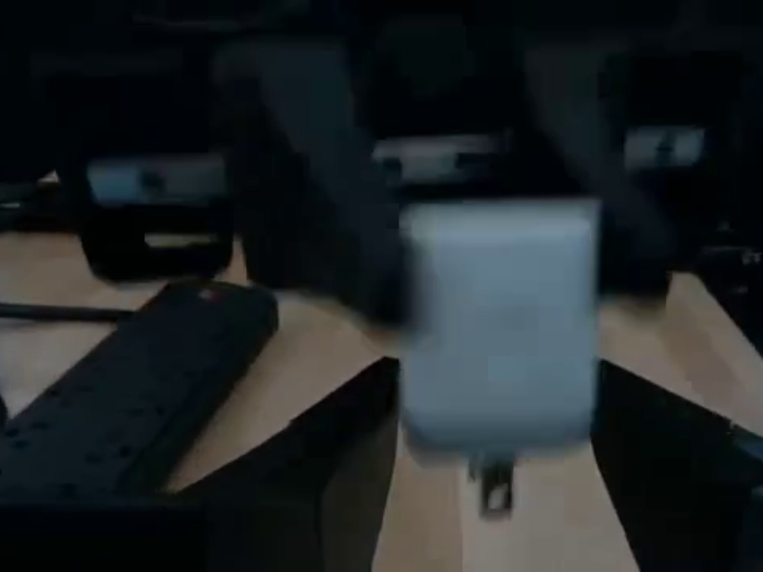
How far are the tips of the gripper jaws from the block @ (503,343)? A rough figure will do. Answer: 0.03 m
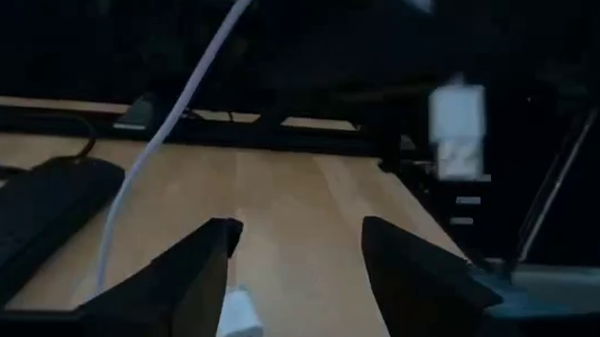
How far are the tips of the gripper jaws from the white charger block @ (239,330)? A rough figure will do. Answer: 0.16 m
